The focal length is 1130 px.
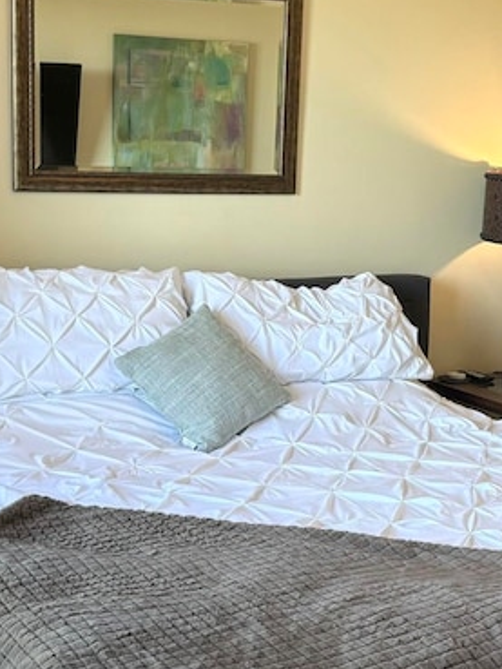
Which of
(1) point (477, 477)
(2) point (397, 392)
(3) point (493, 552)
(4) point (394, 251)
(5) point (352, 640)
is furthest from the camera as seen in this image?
(4) point (394, 251)

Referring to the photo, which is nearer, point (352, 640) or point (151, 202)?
point (352, 640)

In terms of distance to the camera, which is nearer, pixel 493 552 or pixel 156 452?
pixel 493 552

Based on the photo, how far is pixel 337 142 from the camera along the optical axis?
3971 millimetres

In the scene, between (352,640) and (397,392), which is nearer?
(352,640)

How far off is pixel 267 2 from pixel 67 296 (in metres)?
1.27

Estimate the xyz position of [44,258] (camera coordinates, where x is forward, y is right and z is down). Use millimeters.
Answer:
(3568, -654, -240)

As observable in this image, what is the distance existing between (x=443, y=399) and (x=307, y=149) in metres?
1.01

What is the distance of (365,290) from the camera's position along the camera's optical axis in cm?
373

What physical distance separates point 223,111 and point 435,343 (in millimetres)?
1223

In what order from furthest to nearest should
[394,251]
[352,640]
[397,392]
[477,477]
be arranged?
[394,251] > [397,392] > [477,477] > [352,640]

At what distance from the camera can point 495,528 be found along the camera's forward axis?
2406mm

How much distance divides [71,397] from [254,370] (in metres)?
0.52

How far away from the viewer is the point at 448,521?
8.07 ft

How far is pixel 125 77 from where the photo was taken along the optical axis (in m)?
3.59

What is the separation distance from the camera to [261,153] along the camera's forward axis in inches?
151

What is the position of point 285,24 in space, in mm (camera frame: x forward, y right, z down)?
(3812, 115, -1041)

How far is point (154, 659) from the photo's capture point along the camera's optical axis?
1.70 m

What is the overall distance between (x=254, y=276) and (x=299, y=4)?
925mm

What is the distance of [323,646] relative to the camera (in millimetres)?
1787

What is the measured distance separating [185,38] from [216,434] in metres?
1.41

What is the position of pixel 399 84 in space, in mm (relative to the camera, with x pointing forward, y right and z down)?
(4058, 530, -893)

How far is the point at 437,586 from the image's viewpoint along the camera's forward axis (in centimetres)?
204
